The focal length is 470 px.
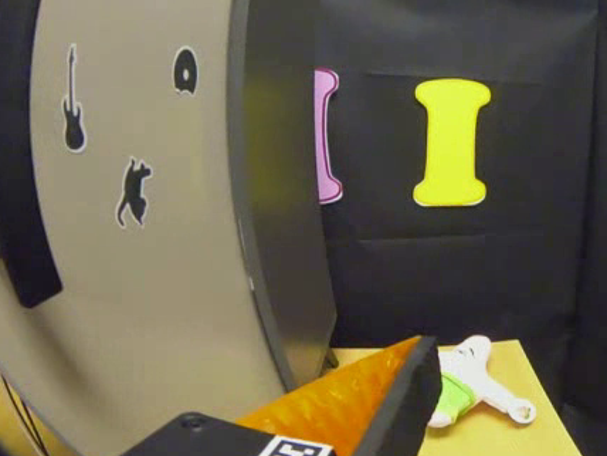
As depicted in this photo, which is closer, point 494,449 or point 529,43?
point 494,449

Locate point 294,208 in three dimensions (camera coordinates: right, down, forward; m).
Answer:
(-0.013, -0.031, 0.659)

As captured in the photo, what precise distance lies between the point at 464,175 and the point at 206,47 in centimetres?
74.0

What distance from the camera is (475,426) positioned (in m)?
0.642

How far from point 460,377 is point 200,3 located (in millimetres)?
645

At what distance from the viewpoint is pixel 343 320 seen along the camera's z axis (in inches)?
44.78

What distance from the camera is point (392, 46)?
2.953ft

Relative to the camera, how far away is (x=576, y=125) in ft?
2.936

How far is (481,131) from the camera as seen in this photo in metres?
0.937

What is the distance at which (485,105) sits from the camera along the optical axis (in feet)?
3.003

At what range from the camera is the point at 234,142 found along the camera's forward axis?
0.483 meters

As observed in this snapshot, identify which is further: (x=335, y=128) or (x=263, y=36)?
(x=335, y=128)

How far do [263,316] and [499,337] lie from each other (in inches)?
33.01

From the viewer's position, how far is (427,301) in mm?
1102

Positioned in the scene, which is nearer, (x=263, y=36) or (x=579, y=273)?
(x=263, y=36)

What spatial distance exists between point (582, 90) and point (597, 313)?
0.665m

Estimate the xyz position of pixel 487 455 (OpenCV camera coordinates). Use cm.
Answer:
(21.3, 39.6, 57.5)

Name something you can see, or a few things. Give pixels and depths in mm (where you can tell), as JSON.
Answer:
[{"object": "small toy", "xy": [471, 385], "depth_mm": 643}, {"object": "cabinet door", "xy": [119, 179]}]
